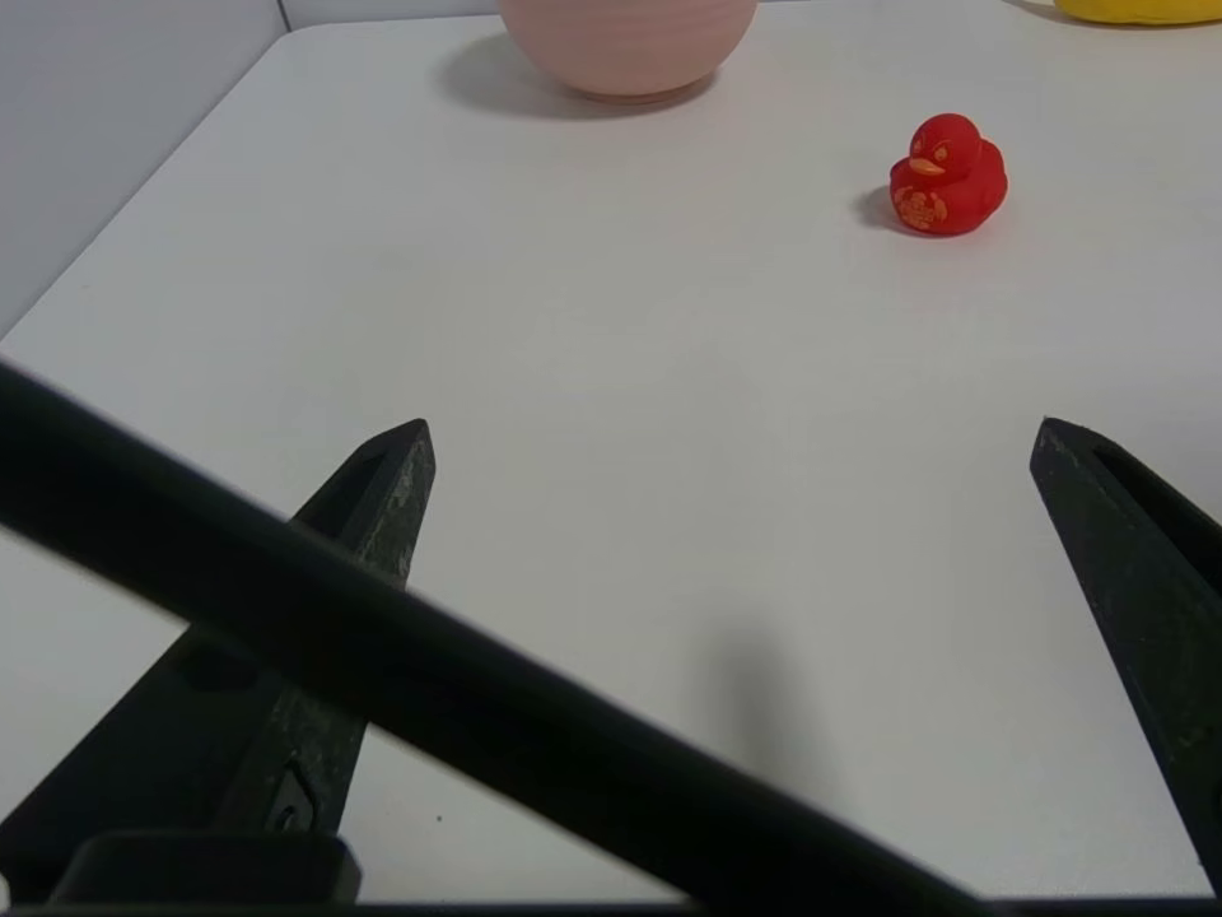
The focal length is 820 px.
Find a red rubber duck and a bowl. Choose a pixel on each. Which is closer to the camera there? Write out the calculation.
Red rubber duck: pixel (948, 180), depth ≈ 31.2 cm
Bowl: pixel (632, 49), depth ≈ 38.7 cm
Depths: 31.2 < 38.7
Answer: red rubber duck
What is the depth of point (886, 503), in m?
0.231
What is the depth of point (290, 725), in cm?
7.4
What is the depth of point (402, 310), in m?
0.312
